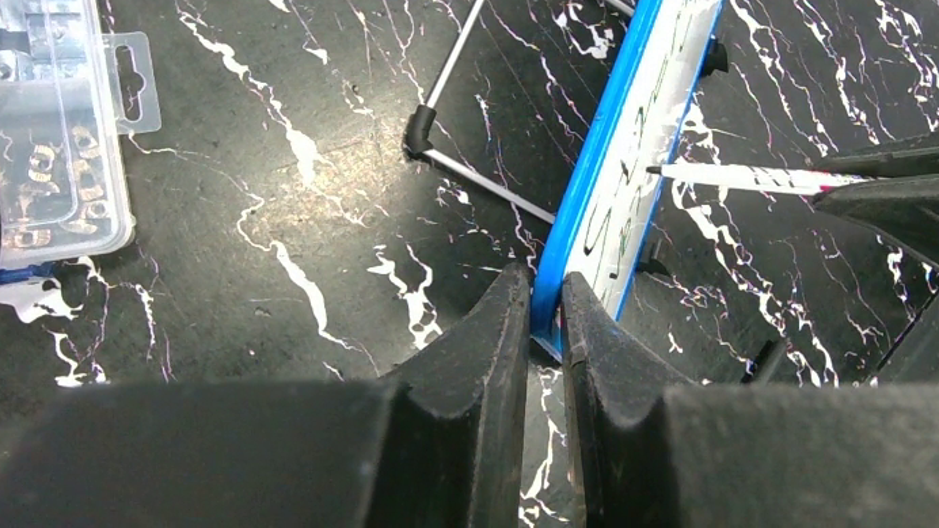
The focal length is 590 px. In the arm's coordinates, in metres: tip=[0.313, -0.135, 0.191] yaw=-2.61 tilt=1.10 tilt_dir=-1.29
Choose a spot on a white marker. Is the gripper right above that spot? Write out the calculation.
White marker: at (752, 178)
Spot straight below the gripper: (401, 291)
Gap right in the image ~ 0.117 m
Gap up in the image ~ 0.046 m
Image right, in the arm's axes = (cos(yaw), sin(yaw)) = (cos(-2.61), sin(-2.61)) = (-0.862, -0.507)
Image up, in the arm's axes = (-sin(yaw), cos(yaw)) = (0.507, -0.862)
Move = gap right * image right + gap up * image up = 0.117 * (-0.862, -0.507) + 0.046 * (0.507, -0.862) = (-0.078, -0.099) m
Goal = tip + move = (0.313, -0.135) + (-0.078, -0.099) = (0.235, -0.234) m
Distance to move = sqrt((-0.078)**2 + (-0.099)**2) = 0.126 m
Lined up (within 0.02 m)? 0.126 >= 0.02, so no
